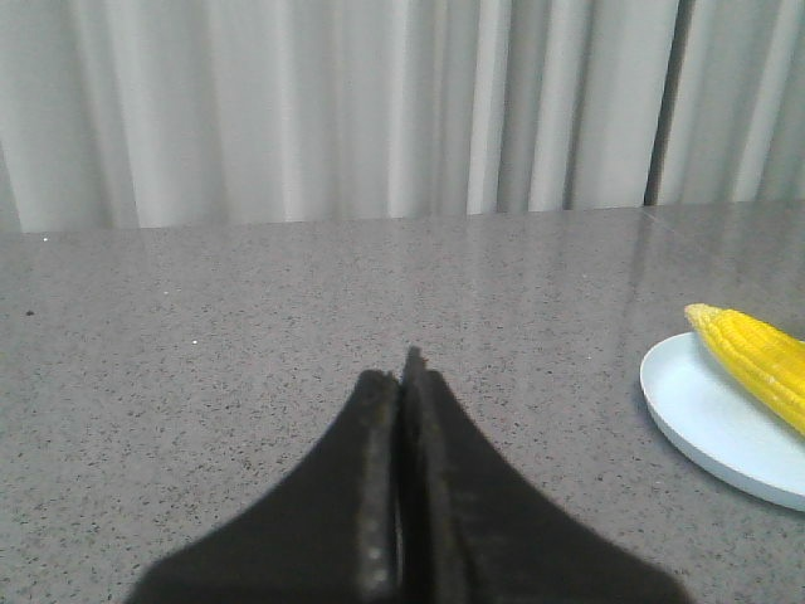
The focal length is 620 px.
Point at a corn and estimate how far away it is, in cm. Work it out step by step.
Position in the image: (761, 355)
Edges: (737, 381), (777, 329)
Span in pixels = sqrt((777 - 737)**2 + (381 - 329)**2) = 66 px
True span ~ 4.7 cm
Depth = focal length * true span / span in pixels = 620 * 4.7 / 66 = 44.2 cm
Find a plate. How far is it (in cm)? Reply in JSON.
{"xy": [699, 408], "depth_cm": 42.9}
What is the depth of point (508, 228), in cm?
76.2
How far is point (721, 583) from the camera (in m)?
0.306
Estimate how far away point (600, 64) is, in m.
0.775
